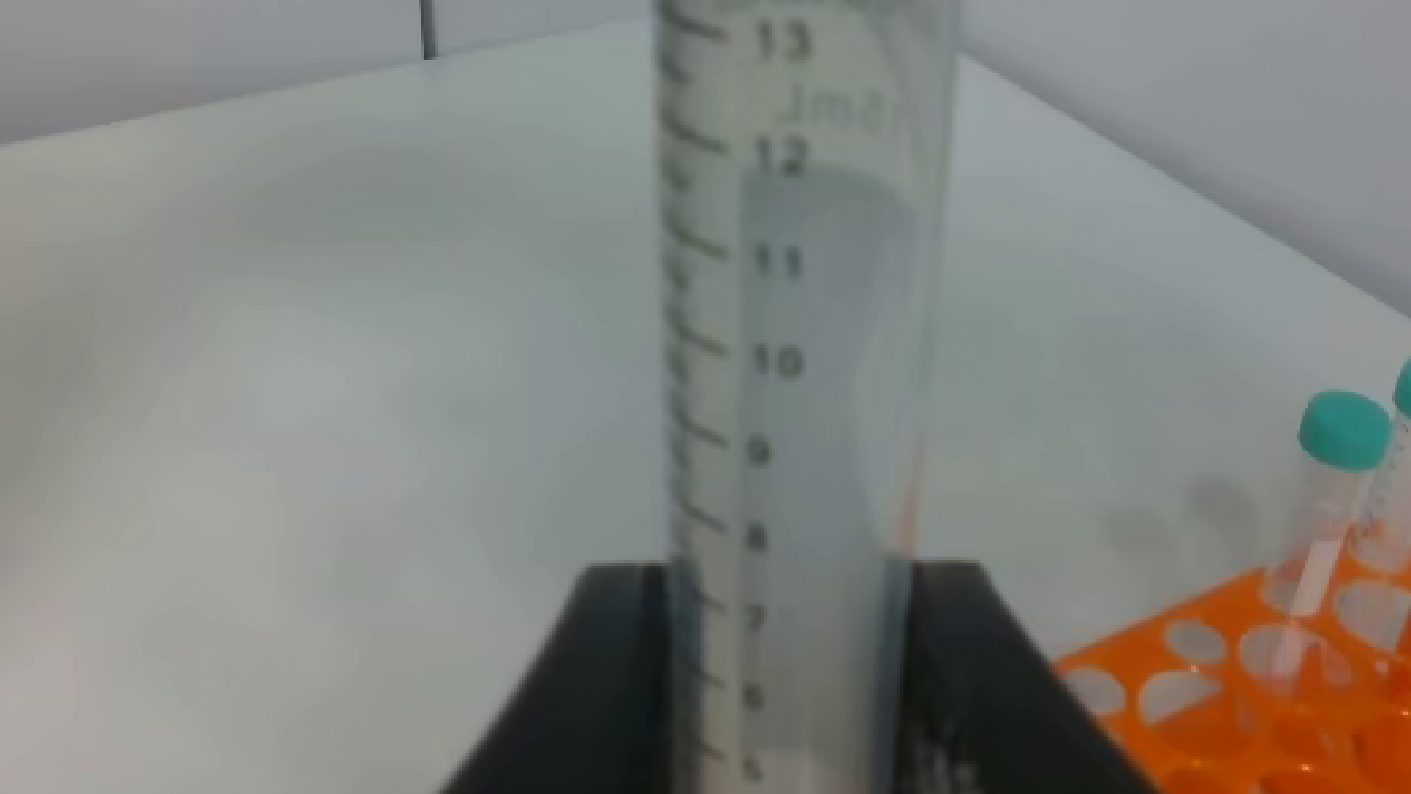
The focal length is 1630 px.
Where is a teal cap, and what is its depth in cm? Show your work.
Location: (1347, 425)
Edges: (1333, 466), (1357, 396)
Size in the image = √((1357 − 1333)² + (466 − 396)²) = 74 px
True size ≈ 1.9 cm
Depth = focal length × true size / size in the image = 1630 × 1.9 / 74 = 41.9 cm
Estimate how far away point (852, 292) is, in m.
0.086
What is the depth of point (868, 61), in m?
0.080
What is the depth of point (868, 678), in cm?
10.0
